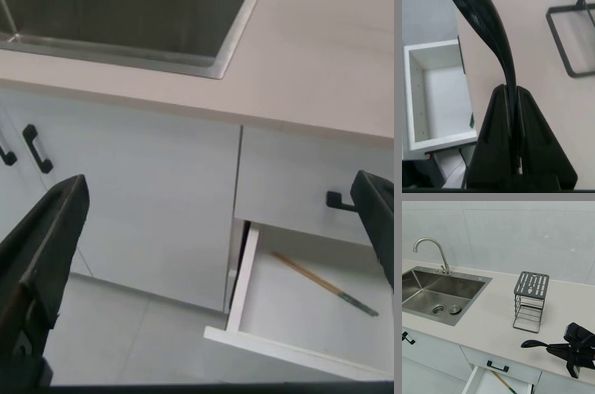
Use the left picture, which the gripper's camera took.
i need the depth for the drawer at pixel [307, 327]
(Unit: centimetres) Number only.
63.9
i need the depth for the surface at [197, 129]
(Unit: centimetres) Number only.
44.7
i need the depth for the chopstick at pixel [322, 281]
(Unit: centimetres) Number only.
68.7
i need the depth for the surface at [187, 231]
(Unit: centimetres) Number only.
63.6
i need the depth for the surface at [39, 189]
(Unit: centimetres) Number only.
66.3
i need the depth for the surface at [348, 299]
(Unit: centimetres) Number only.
66.5
